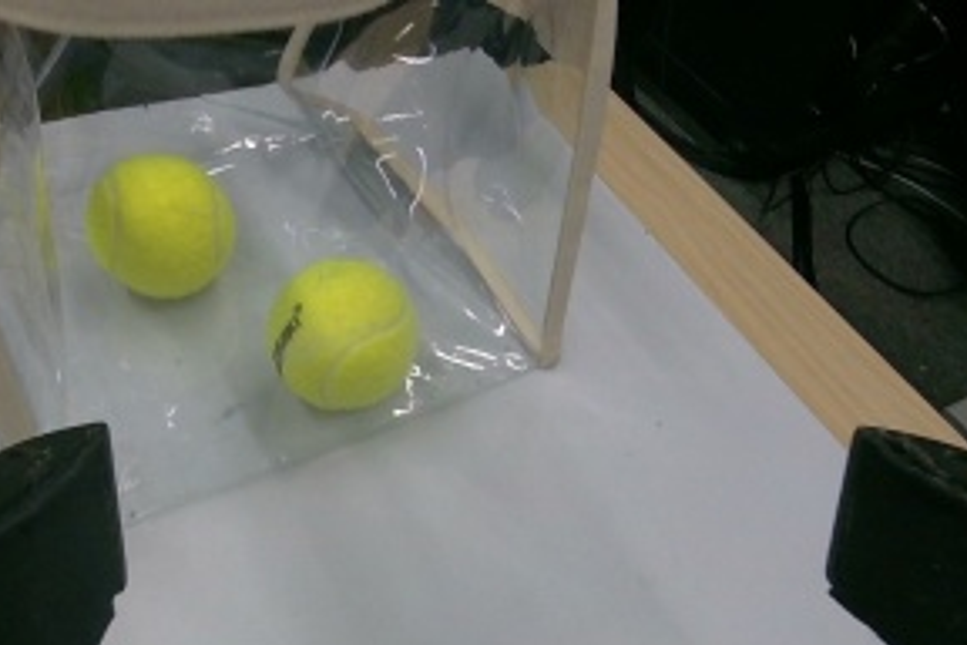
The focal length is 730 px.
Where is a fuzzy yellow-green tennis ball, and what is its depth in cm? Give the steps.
Position in the image: (159, 206)
Opposite edges: (88, 226), (233, 226)
Size in the image = 233 − 88 = 145 px
Real size ≈ 6.3 cm
Depth = focal length × real size / size in the image = 730 × 6.3 / 145 = 31.7 cm
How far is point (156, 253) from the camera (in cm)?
31.8
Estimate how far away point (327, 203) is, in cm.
41.9
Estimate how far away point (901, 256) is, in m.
1.47
